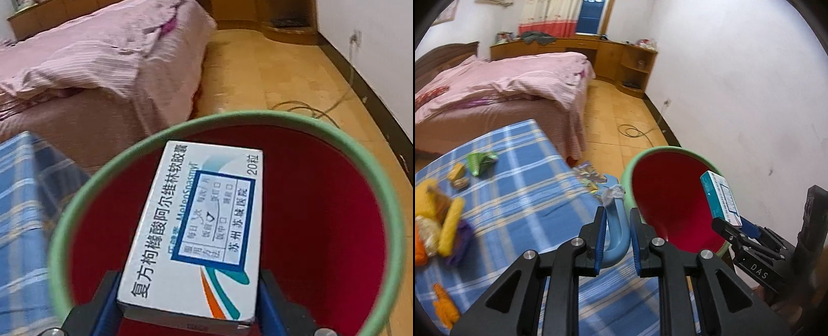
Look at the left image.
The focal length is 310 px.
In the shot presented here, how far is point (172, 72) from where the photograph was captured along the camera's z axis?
3.515 ft

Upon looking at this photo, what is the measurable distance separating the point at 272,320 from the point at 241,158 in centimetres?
8.0

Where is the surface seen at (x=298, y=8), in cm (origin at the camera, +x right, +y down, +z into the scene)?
(77.6, -133.8, 227.7)

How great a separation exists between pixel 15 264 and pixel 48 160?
30.6 centimetres

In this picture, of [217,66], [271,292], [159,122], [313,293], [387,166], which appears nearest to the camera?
[271,292]

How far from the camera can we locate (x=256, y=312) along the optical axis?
0.339 ft

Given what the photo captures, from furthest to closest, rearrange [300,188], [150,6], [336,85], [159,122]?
[336,85] > [150,6] > [159,122] > [300,188]

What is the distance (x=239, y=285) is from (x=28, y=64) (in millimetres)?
1417

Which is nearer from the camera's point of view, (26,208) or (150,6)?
(26,208)

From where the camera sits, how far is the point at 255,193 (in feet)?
0.434

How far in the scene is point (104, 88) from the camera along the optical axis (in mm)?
750

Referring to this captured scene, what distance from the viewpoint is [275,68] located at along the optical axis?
1.890 m

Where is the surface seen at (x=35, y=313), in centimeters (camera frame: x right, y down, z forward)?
(-12.0, 10.0, 17.7)

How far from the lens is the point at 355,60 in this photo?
1422mm

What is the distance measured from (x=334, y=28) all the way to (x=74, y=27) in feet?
5.376

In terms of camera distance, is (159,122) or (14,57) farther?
(14,57)

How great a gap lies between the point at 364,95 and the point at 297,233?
4.358ft

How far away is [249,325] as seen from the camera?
0.312ft

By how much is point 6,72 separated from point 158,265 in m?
1.558

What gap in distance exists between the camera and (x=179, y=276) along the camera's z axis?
0.105m

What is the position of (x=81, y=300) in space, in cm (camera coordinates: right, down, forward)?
(-8.3, 8.7, 18.1)

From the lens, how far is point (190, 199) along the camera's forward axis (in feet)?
0.425

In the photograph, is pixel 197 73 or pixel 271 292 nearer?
pixel 271 292
